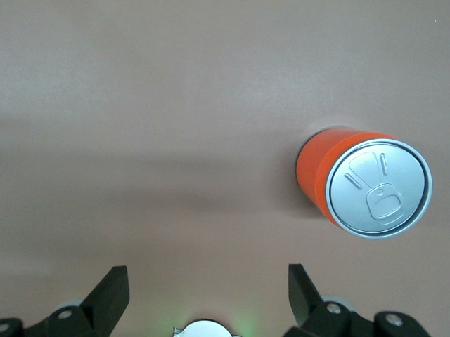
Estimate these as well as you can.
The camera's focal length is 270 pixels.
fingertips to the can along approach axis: 10.3 inches
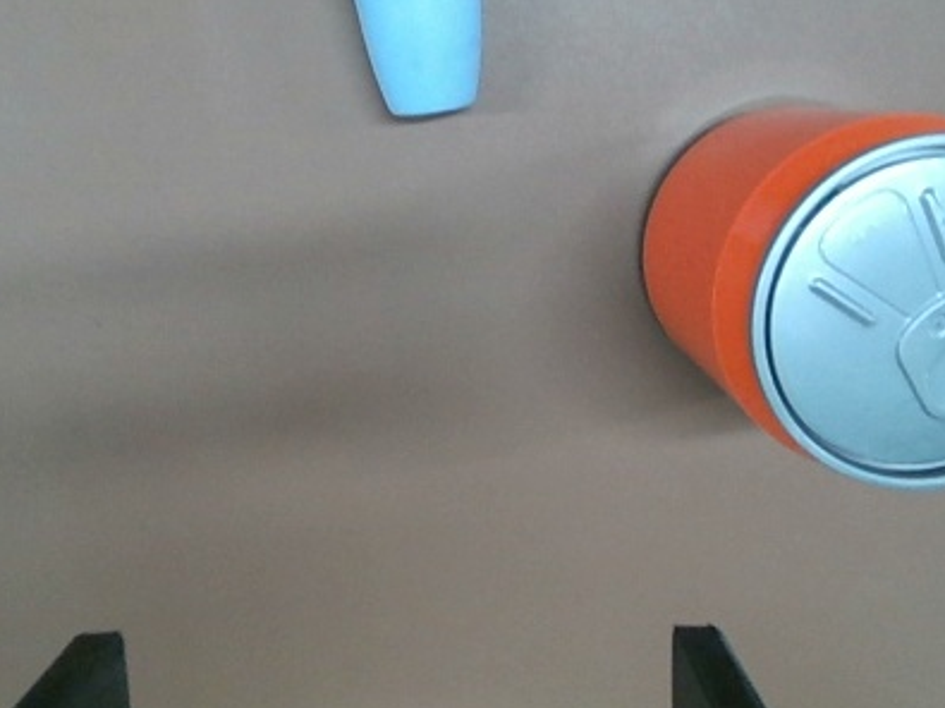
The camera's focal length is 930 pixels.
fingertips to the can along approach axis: 9.8 inches
